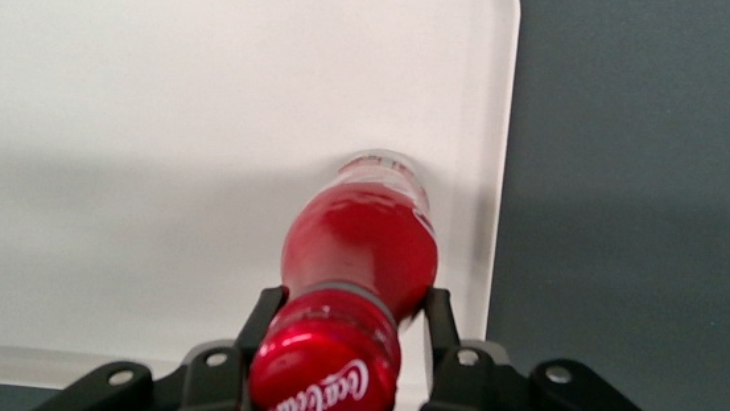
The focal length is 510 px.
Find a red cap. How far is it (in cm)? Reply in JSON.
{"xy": [324, 377], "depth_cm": 9.9}
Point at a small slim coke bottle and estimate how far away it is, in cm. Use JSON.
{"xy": [358, 258], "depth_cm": 13.9}
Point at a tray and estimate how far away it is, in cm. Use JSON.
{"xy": [165, 83], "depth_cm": 28.1}
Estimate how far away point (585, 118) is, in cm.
27.8
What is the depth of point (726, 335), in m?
0.29
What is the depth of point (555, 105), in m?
0.28
